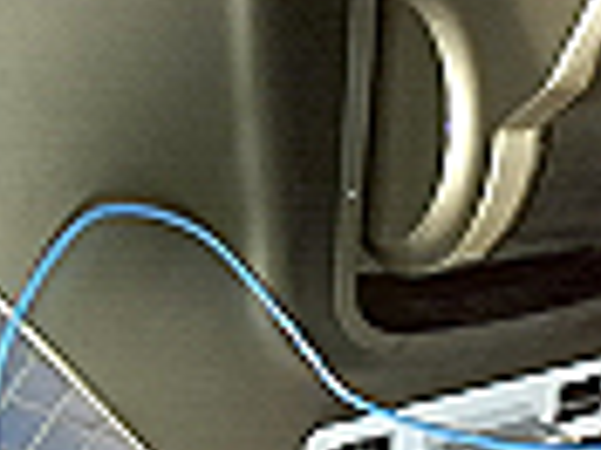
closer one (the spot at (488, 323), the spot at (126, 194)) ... the spot at (126, 194)
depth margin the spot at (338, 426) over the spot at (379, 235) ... 53 millimetres
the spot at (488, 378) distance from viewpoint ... 356 millimetres
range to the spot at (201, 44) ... 253 millimetres
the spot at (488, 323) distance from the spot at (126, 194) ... 190 millimetres
